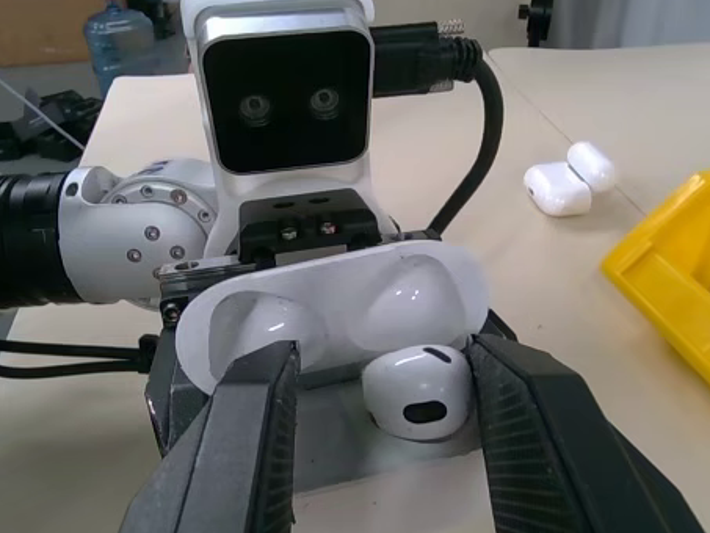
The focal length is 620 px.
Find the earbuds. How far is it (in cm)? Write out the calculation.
Location: (414, 392)
Opposite edges: (416, 347), (416, 441)
Apparent size = 441 - 347 = 94 px
Physical size: about 1.6 cm
Depth = focal length * physical size / apparent size = 620 * 1.6 / 94 = 10.6 cm
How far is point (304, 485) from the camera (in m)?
0.10
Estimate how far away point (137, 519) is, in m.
0.06
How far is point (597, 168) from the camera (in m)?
0.39
